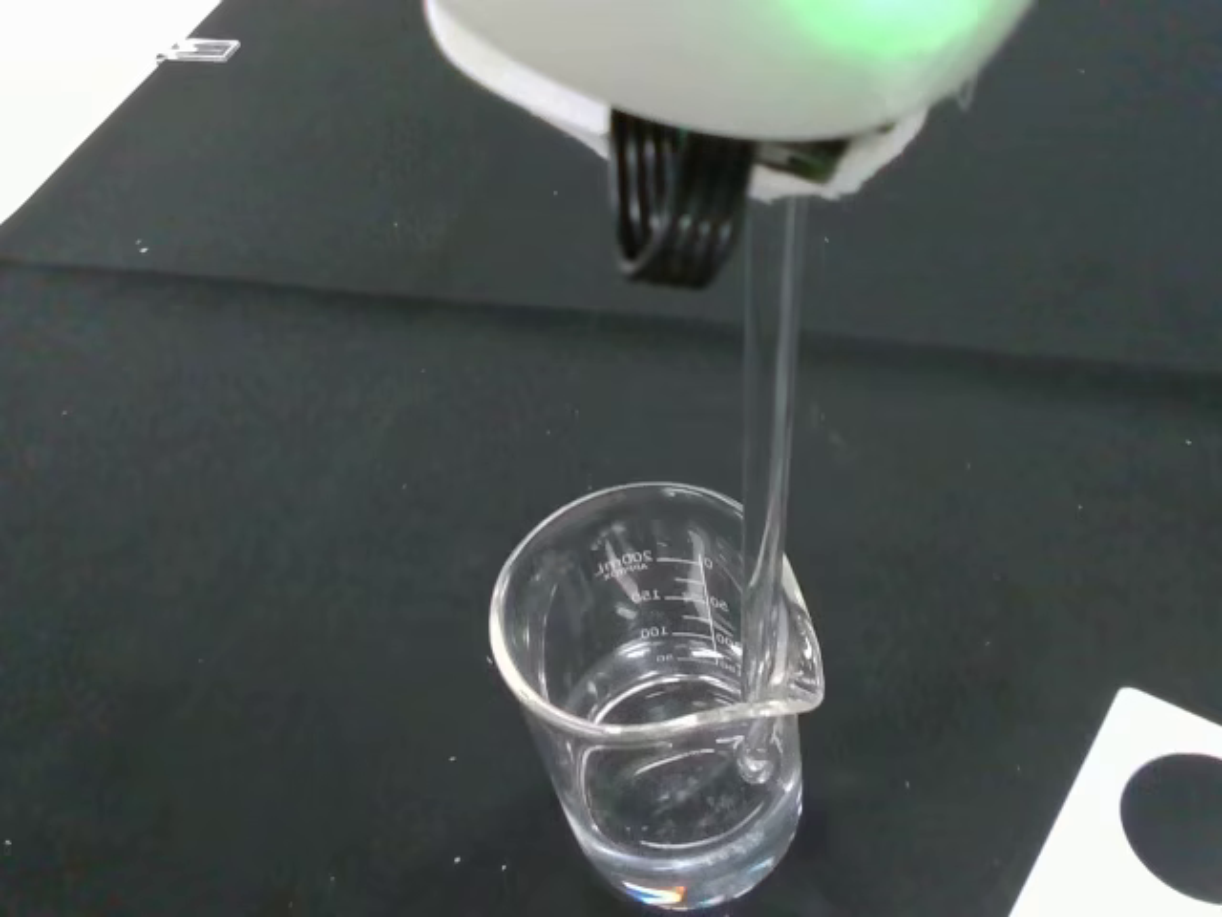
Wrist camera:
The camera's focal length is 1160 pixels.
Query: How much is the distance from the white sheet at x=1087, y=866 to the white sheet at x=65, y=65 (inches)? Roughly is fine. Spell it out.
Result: Twenty-six inches
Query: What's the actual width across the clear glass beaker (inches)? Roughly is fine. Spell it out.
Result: Three inches
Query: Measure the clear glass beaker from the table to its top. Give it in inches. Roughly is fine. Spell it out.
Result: Four inches
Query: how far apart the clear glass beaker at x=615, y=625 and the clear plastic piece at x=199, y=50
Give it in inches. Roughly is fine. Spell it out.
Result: Twenty inches
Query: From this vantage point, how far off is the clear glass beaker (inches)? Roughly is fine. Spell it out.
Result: Twelve inches
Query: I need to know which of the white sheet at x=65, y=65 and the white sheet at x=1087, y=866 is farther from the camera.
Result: The white sheet at x=65, y=65
